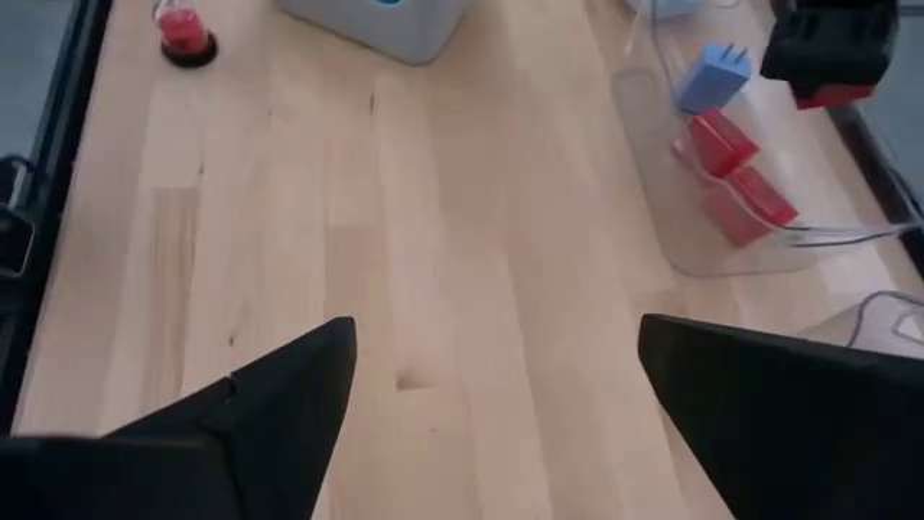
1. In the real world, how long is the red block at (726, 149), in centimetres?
6 cm
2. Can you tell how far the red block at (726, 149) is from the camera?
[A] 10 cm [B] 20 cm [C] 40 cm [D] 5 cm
C
